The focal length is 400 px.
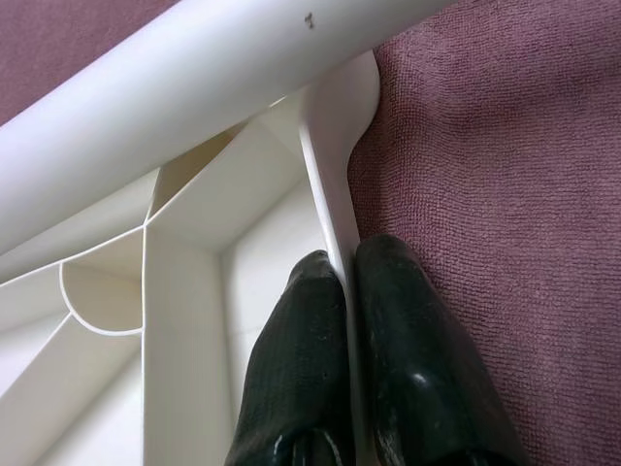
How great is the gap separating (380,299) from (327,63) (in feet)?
0.159

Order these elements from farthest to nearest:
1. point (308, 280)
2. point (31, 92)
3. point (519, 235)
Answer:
1. point (31, 92)
2. point (519, 235)
3. point (308, 280)

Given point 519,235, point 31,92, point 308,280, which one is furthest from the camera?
point 31,92

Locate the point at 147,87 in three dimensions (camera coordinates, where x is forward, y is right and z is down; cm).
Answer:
(8.9, -3.8, -3.3)

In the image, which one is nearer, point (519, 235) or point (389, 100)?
point (519, 235)

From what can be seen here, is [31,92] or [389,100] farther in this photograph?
[31,92]

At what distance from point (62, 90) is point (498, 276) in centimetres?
12.3

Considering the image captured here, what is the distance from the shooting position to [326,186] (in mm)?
88

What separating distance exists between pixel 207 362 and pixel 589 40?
14.7cm

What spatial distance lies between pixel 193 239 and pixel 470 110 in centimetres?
10.0

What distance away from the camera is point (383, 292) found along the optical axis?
0.068 m

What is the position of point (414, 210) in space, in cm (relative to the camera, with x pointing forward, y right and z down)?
(11.7, 3.0, -0.7)

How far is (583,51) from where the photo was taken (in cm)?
10.7

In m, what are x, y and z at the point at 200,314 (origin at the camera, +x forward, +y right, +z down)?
(0.134, -0.039, 0.028)

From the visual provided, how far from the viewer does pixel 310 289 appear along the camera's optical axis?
0.231 ft

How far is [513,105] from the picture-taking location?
0.369 feet

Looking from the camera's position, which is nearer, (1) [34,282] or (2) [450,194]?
(2) [450,194]

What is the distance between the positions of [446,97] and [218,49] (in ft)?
0.244

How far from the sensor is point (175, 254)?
13.2 centimetres

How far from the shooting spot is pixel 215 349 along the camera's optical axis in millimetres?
134

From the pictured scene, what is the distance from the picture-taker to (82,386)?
161 millimetres

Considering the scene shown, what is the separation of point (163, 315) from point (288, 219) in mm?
50

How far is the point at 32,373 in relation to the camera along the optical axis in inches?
5.74
